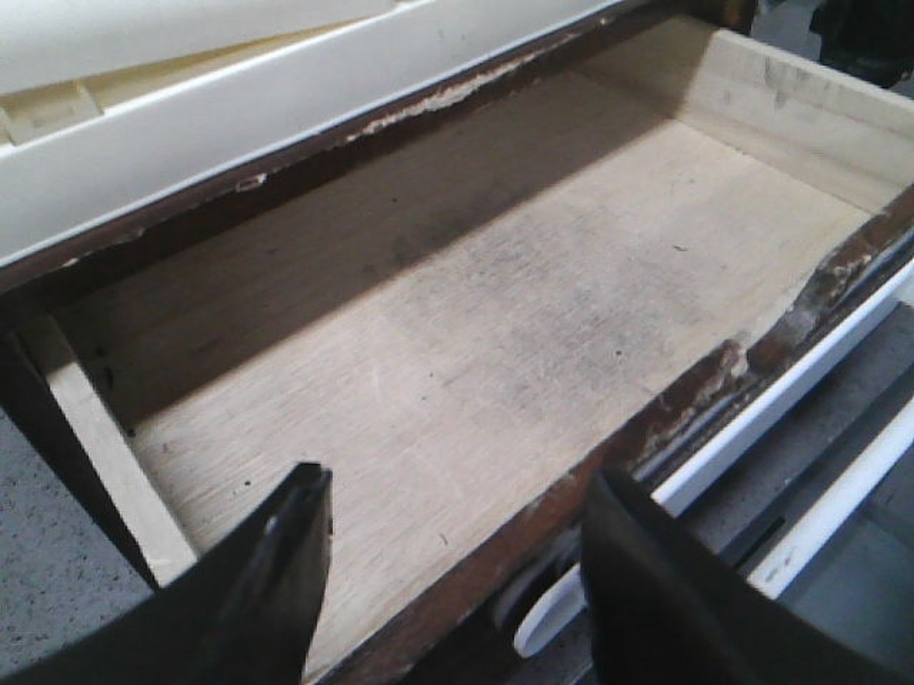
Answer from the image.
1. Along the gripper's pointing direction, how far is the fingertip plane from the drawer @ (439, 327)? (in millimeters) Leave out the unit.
163
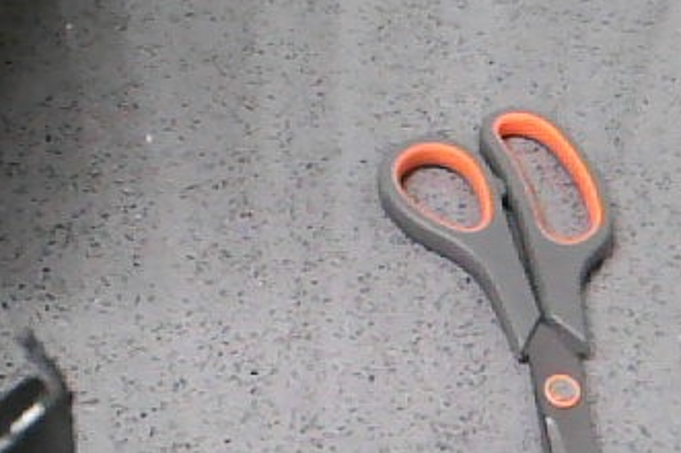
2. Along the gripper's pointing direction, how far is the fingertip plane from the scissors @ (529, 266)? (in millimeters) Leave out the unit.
201
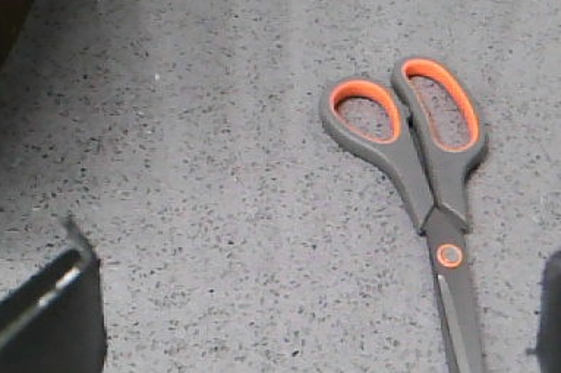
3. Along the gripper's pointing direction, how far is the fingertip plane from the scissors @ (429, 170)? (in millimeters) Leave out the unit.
198
